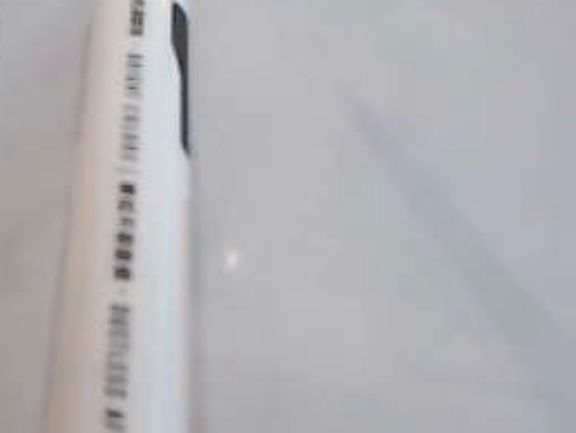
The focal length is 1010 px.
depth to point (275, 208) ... 7.7 inches
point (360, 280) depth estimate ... 7.7 inches
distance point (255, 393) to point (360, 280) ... 1.4 inches
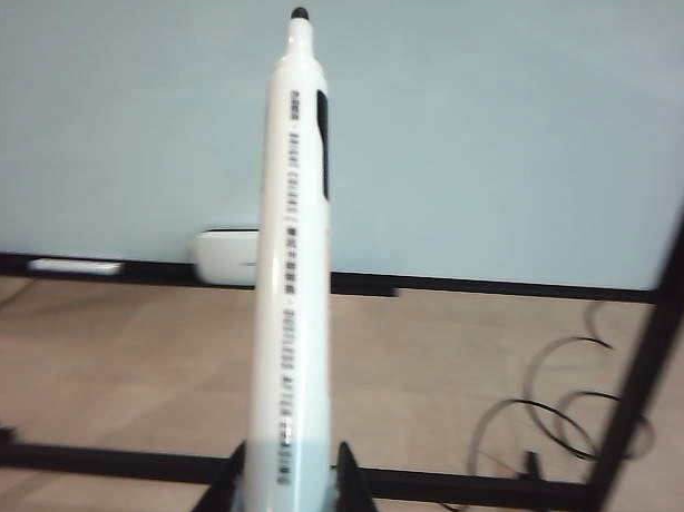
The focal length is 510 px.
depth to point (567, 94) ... 18.1 inches
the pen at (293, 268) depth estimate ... 3.6 inches
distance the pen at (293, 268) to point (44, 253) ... 25.0 inches
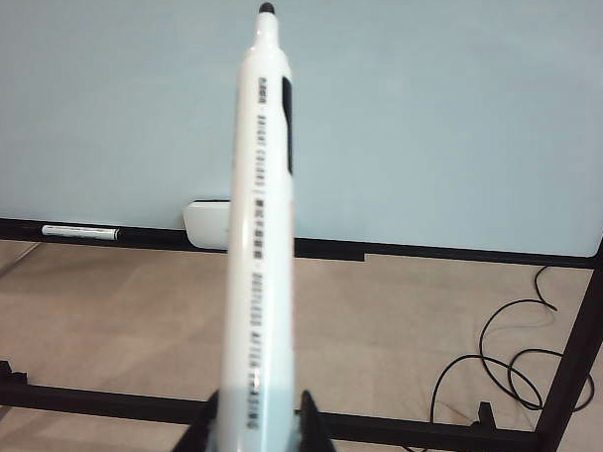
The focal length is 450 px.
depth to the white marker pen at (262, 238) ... 3.6 inches
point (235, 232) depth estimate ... 3.6 inches
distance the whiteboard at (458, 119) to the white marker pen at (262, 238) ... 17.5 inches
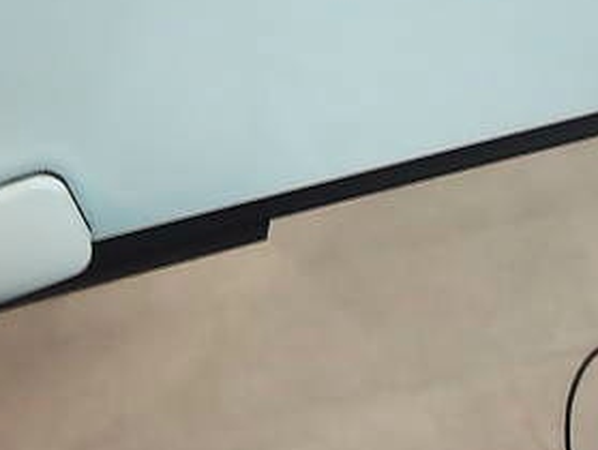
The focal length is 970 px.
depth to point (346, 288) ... 63.4 inches
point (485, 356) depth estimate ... 54.9 inches
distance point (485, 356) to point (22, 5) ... 40.5 inches
